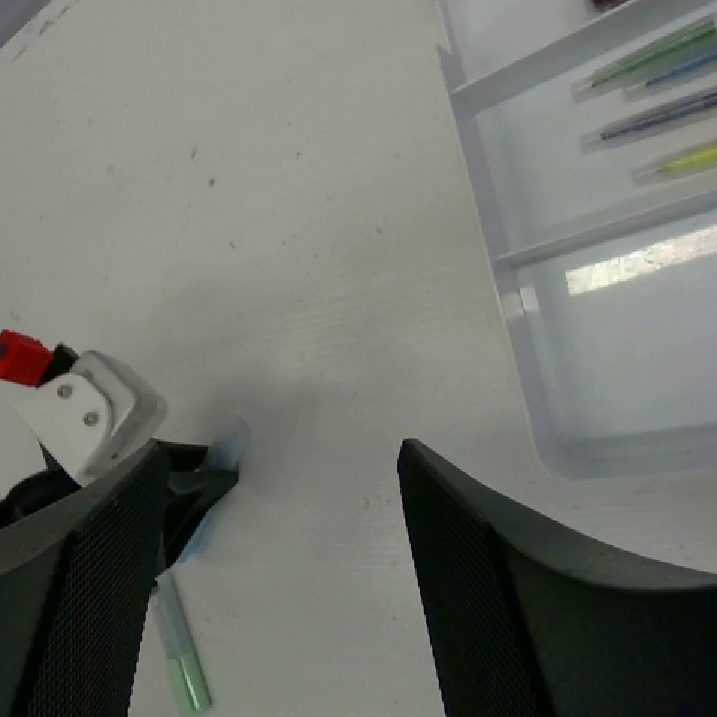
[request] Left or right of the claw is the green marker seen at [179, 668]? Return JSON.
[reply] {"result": "left"}
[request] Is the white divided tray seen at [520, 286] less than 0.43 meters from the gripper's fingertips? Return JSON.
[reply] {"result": true}
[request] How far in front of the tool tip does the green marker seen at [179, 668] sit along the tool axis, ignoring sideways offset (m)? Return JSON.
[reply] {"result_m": 0.023}
